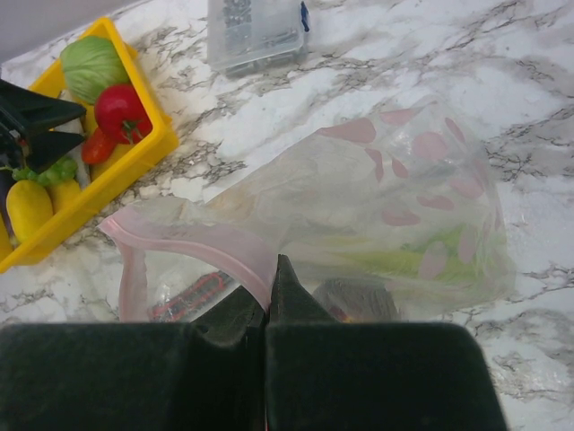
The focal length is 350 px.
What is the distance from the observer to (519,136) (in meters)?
0.37

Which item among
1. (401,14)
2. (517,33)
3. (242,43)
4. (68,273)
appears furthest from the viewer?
(68,273)

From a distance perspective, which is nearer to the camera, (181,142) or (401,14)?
(401,14)

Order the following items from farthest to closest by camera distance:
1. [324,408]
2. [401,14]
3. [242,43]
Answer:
[242,43] > [401,14] > [324,408]

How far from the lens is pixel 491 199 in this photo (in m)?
0.36

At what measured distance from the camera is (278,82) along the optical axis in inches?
18.91

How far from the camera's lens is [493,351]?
347mm

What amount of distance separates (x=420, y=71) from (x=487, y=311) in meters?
0.28

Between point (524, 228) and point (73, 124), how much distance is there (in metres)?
0.62

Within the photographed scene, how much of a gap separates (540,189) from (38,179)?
70.7 cm

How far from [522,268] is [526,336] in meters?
0.07

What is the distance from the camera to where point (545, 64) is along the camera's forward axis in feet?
1.21

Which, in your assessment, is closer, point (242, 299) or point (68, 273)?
point (242, 299)

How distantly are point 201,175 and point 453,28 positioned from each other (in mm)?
368

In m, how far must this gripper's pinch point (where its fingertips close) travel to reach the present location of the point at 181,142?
0.42

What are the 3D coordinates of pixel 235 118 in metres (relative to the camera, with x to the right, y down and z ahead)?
(-0.076, -0.138, 0.495)

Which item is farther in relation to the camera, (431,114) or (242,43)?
(242,43)

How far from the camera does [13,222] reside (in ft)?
1.79

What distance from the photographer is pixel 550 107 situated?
14.25 inches

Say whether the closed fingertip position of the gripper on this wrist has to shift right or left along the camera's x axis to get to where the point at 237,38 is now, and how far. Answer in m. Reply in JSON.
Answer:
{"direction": "left", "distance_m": 0.064}

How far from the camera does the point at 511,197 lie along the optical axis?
36.2cm

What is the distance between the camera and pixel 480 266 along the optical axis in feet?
1.09

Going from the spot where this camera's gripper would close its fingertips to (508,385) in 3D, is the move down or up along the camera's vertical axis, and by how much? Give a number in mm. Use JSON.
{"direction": "down", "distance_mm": 144}

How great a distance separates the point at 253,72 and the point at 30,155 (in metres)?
0.32

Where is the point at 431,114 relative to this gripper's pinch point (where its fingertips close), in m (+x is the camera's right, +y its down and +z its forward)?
(0.164, -0.133, 0.238)

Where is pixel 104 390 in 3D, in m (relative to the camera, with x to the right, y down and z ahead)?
(-0.016, 0.015, 0.030)

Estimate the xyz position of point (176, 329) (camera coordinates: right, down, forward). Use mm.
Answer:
(-11, 11, 35)
